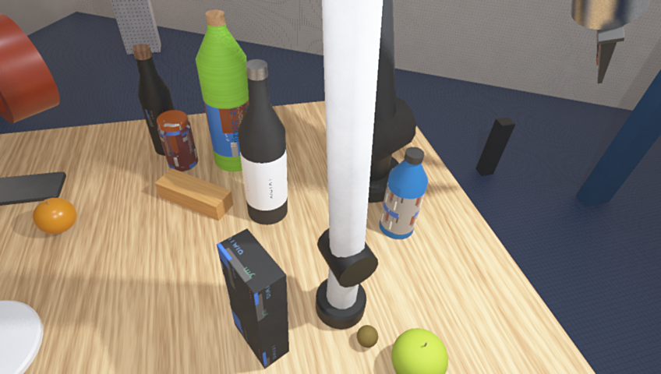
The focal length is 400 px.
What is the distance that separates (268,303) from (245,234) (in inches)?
3.34

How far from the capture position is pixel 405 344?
1.741 ft

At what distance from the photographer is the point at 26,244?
0.688 metres

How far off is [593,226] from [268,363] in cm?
203.2

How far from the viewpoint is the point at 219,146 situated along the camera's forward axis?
2.648ft

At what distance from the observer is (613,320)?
164.6 centimetres

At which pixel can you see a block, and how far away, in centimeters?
[195,194], 74.3 centimeters

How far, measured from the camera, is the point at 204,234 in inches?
28.51

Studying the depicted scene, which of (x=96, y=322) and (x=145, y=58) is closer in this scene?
(x=96, y=322)

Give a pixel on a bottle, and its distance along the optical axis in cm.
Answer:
(404, 195), 66.2 cm

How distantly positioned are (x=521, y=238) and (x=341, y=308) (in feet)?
5.333

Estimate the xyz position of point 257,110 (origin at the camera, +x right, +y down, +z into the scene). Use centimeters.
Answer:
(-10.9, -11.4, 60.0)

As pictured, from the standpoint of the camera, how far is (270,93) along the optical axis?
2.760 meters

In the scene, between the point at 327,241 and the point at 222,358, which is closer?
the point at 327,241

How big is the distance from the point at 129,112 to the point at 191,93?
0.409m

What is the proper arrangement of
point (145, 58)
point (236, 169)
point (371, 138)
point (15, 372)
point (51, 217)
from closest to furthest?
point (371, 138)
point (15, 372)
point (51, 217)
point (145, 58)
point (236, 169)

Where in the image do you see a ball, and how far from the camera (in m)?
(367, 336), 0.571 m

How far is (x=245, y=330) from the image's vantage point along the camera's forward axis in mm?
550

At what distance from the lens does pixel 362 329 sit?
57.8 centimetres

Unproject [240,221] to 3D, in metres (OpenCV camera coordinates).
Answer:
(-0.168, 0.065, 0.750)

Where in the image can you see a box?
[256,295]
